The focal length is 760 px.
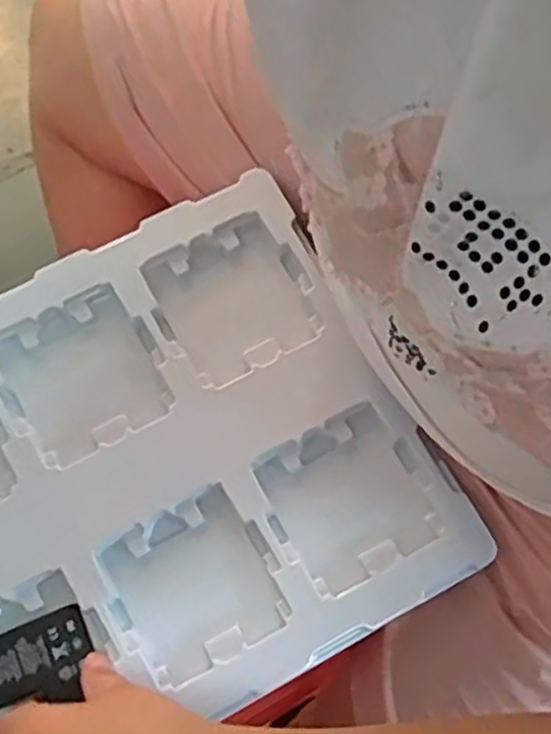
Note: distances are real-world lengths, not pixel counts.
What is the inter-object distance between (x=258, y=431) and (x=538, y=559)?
176mm

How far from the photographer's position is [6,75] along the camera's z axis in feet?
3.896

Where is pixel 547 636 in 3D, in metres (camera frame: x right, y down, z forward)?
(0.157, 0.155, 0.409)

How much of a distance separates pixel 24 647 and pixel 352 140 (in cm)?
31.2

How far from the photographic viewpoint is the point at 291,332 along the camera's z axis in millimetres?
464

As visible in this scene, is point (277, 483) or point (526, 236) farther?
point (277, 483)

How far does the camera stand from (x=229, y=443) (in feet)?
1.418

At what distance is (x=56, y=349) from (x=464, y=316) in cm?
30.2

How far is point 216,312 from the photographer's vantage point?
472 millimetres

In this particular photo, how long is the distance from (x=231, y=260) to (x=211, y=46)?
0.444ft

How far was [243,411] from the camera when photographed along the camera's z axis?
0.441 meters

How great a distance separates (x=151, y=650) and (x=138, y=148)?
1.145ft

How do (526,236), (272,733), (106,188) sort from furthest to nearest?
(106,188), (272,733), (526,236)

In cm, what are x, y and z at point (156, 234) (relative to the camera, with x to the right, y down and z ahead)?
(-7.2, -7.7, 48.2)

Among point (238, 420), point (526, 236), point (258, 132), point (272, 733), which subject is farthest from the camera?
point (258, 132)

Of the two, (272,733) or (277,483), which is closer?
(272,733)

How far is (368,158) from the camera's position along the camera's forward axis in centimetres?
25.9

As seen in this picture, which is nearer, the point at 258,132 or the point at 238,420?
the point at 238,420

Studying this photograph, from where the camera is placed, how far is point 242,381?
0.450 m

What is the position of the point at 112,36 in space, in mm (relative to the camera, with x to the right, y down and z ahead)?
(-106, -213, 545)

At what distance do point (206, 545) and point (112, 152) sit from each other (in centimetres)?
31.0

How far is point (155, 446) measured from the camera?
43.4 cm

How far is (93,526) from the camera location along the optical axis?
0.420 metres
